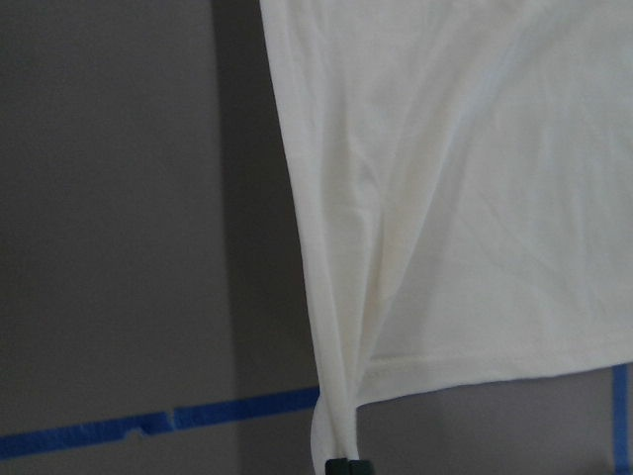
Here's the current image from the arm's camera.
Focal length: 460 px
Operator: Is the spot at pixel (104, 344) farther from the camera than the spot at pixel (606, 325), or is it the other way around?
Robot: The spot at pixel (606, 325).
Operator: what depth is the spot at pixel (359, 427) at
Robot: 23.1 cm.
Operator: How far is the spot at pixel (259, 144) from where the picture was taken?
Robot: 21.0 cm.
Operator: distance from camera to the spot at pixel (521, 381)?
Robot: 25.5 cm.
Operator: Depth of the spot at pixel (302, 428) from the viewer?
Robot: 22.1 cm.
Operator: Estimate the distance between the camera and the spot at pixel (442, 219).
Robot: 23.9 cm.
